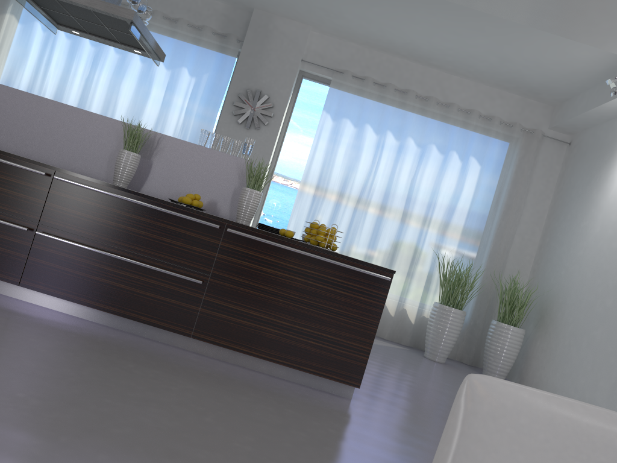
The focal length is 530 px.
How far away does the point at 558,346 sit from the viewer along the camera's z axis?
18.6 feet

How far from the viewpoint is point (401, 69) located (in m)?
6.89

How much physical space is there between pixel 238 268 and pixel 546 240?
15.8ft

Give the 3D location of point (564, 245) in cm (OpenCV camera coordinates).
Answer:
(297, 16, 619)

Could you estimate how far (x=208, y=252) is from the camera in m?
3.30

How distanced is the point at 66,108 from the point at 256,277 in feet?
6.09

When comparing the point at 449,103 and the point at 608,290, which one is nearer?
the point at 608,290

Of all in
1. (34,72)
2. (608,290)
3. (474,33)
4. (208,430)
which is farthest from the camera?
(34,72)

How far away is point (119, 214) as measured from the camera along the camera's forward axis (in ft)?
10.8

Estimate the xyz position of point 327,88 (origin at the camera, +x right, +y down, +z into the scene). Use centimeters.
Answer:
(25, -187, 698)

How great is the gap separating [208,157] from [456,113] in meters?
4.09

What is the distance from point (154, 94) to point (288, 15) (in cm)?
194

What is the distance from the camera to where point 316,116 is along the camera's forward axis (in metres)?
6.98

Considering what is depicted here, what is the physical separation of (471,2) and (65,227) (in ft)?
11.9

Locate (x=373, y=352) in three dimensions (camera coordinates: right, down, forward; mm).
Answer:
(658, 1233, 5425)

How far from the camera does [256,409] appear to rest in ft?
8.64

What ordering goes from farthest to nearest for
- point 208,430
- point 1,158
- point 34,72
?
1. point 34,72
2. point 1,158
3. point 208,430

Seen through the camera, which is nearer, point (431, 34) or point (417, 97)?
point (431, 34)

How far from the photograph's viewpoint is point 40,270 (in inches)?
129

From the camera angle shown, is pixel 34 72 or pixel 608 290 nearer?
pixel 608 290

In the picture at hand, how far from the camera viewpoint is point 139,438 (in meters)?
1.92

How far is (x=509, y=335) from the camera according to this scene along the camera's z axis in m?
6.07

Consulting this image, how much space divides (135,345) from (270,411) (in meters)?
0.95
